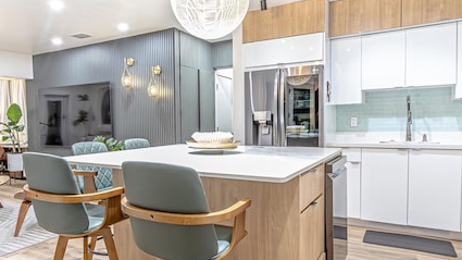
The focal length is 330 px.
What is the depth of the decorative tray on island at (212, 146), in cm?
218.4
